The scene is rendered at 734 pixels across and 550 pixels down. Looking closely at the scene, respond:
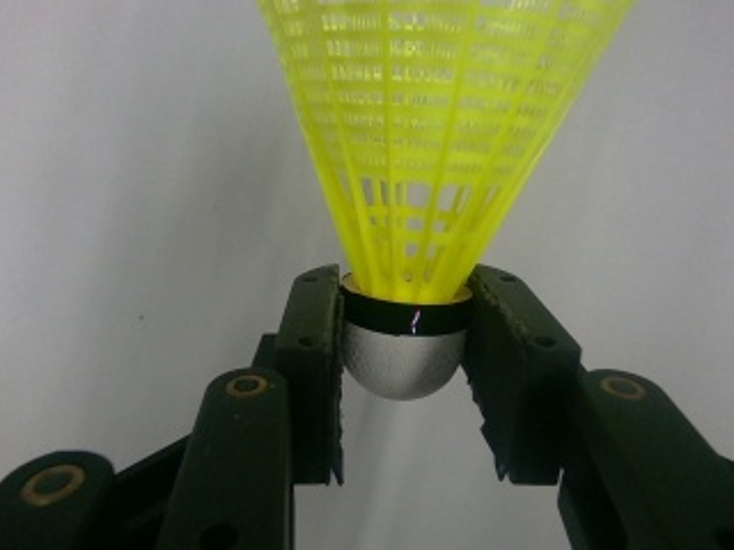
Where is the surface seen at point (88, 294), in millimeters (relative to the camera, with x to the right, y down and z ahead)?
(-91, 6, 161)

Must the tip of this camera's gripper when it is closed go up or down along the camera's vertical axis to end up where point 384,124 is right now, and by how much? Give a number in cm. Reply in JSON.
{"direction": "up", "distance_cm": 2.8}

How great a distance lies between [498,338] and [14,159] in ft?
0.55

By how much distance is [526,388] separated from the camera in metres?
0.07

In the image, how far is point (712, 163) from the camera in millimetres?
154

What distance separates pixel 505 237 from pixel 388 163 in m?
0.10

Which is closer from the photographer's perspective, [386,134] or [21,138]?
[386,134]

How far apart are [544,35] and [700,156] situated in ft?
0.41

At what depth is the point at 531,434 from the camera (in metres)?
0.07

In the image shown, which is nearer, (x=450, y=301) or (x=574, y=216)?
(x=450, y=301)

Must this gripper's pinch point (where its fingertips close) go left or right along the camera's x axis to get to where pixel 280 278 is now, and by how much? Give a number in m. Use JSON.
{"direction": "left", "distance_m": 0.035}

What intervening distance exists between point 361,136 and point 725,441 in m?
0.15

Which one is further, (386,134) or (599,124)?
(599,124)

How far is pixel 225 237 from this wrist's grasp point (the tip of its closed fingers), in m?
0.07

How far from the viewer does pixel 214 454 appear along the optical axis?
0.06 meters

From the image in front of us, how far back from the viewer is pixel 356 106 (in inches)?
2.61

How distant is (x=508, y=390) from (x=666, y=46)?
0.455 feet

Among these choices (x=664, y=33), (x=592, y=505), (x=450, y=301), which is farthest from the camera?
(x=664, y=33)

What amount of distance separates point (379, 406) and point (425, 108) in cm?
11.1

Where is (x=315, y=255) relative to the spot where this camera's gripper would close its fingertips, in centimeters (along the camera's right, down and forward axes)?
(-2.4, -1.4, 4.4)

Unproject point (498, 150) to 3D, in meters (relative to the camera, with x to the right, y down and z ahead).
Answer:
(0.018, -0.017, 0.069)

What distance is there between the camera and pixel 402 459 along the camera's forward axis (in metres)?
0.16

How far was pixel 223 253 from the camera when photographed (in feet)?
0.52

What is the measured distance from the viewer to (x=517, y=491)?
154 mm

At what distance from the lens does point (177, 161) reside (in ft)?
0.53

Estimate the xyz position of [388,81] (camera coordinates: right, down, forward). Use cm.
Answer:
(0.3, -2.4, 6.3)

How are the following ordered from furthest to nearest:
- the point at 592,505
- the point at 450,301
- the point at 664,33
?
1. the point at 664,33
2. the point at 450,301
3. the point at 592,505
